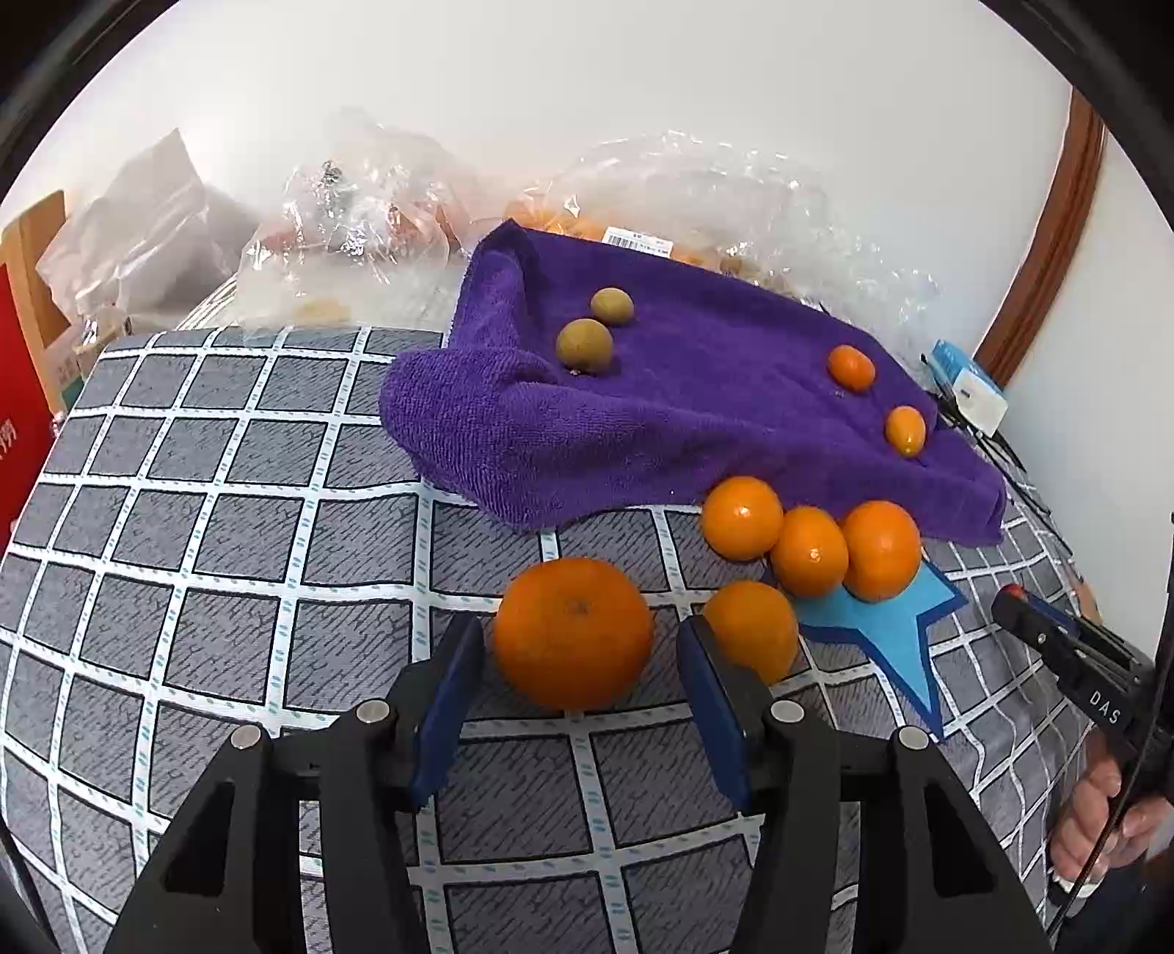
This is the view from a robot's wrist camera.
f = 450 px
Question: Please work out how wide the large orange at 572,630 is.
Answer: approx. 38 millimeters

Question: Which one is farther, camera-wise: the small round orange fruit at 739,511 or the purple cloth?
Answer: the purple cloth

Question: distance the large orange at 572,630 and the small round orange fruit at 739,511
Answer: approx. 76 millimeters

